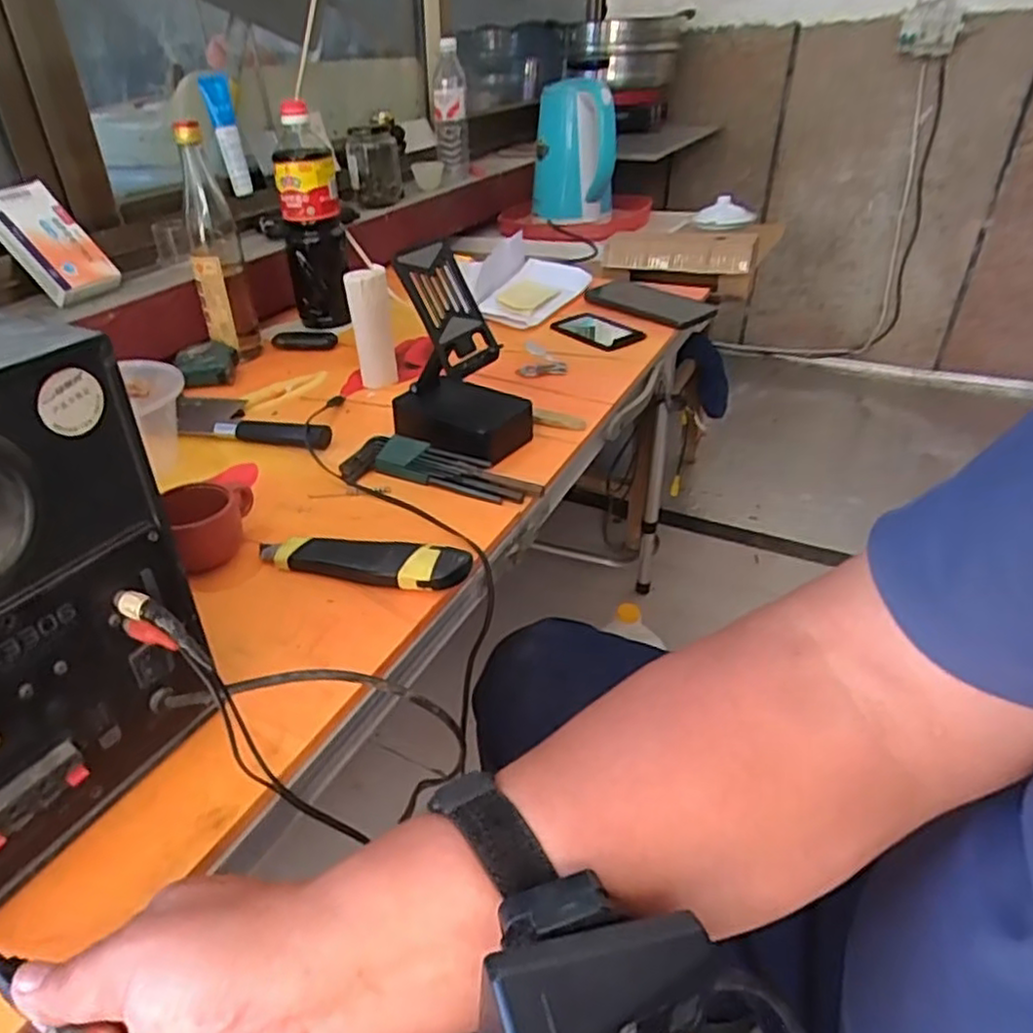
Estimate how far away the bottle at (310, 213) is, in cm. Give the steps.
Edge pixels: (294, 98), (327, 330)
Physical span across the line of sight ≈ 30.1 cm
Span in pixels = √((327 − 294)² + (330 − 98)²) = 234 px
Focal length ≈ 700 px
Depth = focal length × physical span / span in pixels = 700 × 30.1 / 234 = 90.0 cm
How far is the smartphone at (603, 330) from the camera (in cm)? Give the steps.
Edge pixels: (551, 324), (645, 336)
Physical span across the line of sight ≈ 11.5 cm
Span in pixels = √((645 − 551)² + (336 − 324)²) = 95 px
Depth = focal length × physical span / span in pixels = 700 × 11.5 / 95 = 84.7 cm
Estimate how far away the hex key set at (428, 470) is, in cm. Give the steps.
Edge pixels: (342, 462), (542, 490)
Physical span across the line of sight ≈ 17.6 cm
Span in pixels = √((542 − 342)² + (490 − 462)²) = 202 px
Depth = focal length × physical span / span in pixels = 700 × 17.6 / 202 = 61.0 cm
